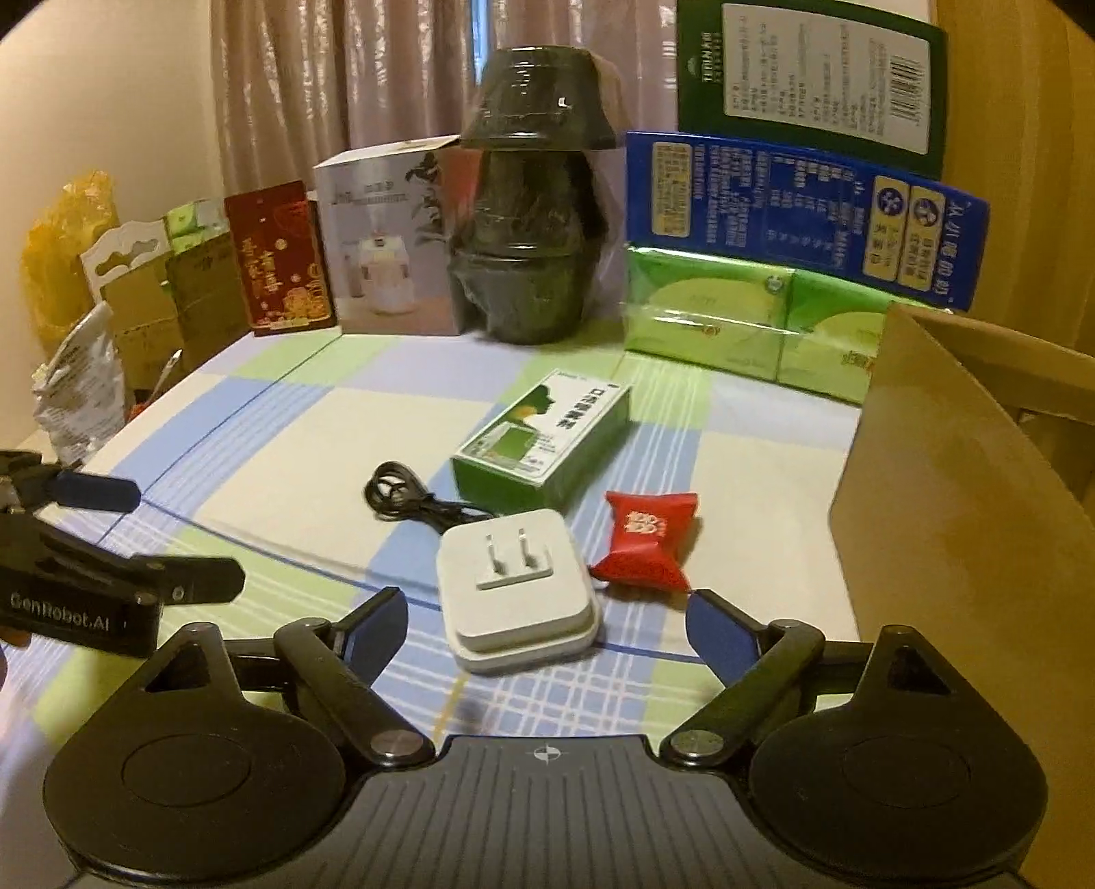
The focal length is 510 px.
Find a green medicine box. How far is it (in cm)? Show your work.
Pixel: (547, 438)
Endpoints: (507, 406), (582, 481)
Size in the image = sqrt((582 - 507)^2 + (481 - 406)^2) = 106 px
Physical size ≈ 6.2 cm
Distance = focal length * physical size / size in the image = 510 * 6.2 / 106 = 29.8 cm
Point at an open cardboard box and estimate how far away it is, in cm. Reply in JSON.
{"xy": [959, 513], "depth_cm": 12.4}
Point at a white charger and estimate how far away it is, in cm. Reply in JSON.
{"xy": [519, 595], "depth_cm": 19.5}
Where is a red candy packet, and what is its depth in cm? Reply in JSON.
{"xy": [647, 539], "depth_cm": 22.0}
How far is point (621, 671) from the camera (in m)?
0.195
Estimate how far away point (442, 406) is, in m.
0.363
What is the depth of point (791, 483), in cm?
27.9
